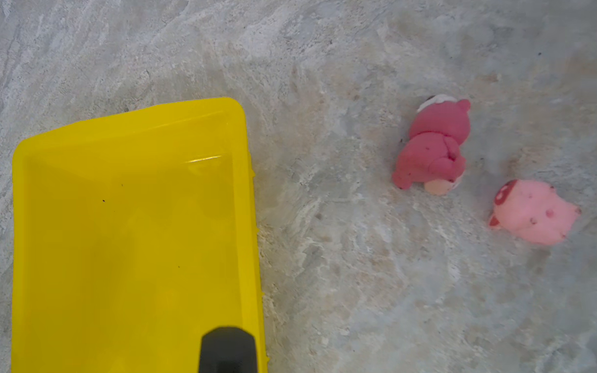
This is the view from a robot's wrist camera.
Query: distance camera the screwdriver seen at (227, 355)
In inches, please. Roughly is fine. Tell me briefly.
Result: The distance from the camera to the screwdriver seen at (227, 355) is 3 inches.
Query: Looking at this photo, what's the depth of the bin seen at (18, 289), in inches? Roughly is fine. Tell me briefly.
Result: The camera sees the bin seen at (18, 289) at a depth of 8 inches.
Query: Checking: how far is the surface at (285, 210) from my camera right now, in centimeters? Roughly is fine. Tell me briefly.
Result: The surface at (285, 210) sits 27 centimeters from the camera.
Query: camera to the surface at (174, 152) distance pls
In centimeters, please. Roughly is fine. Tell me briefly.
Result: From the viewpoint of this photo, the surface at (174, 152) is 25 centimeters away.
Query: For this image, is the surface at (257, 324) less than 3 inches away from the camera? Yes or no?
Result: no
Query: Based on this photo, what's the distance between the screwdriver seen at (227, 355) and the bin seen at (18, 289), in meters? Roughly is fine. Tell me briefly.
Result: The distance from the screwdriver seen at (227, 355) to the bin seen at (18, 289) is 0.22 meters.
